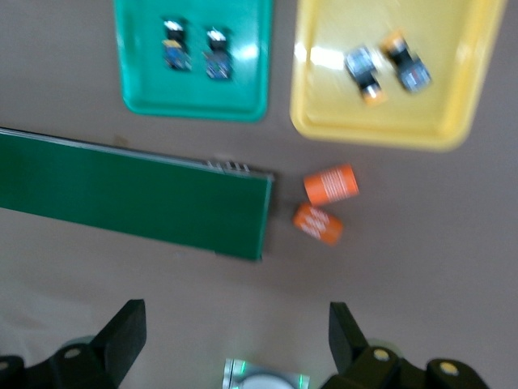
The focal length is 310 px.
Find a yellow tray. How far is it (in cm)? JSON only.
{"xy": [388, 117], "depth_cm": 50.0}
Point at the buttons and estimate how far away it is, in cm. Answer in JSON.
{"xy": [364, 68], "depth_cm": 45.8}
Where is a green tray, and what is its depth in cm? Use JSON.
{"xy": [195, 92], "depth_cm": 54.1}
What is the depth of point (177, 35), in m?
0.491
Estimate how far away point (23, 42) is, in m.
0.564
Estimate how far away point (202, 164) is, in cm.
51.6
